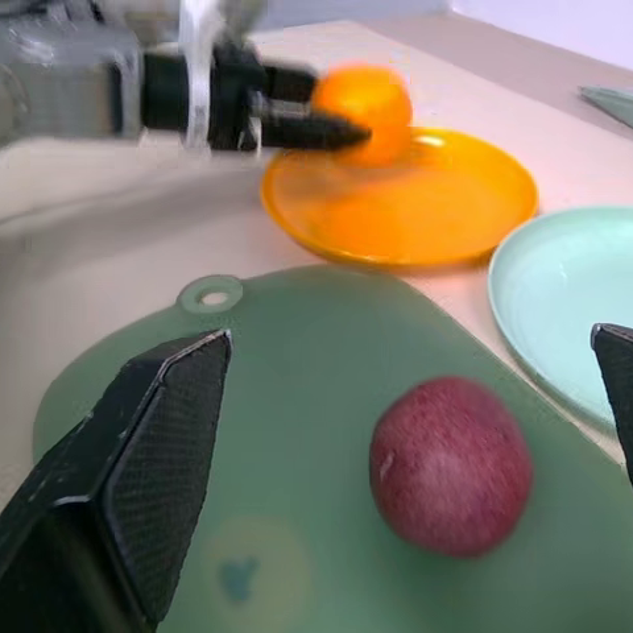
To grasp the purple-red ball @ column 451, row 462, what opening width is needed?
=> It measures about 5.7 centimeters.
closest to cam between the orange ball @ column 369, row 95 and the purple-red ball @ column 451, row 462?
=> That's the purple-red ball.
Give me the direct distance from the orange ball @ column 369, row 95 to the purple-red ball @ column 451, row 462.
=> 28.0 centimeters or so.
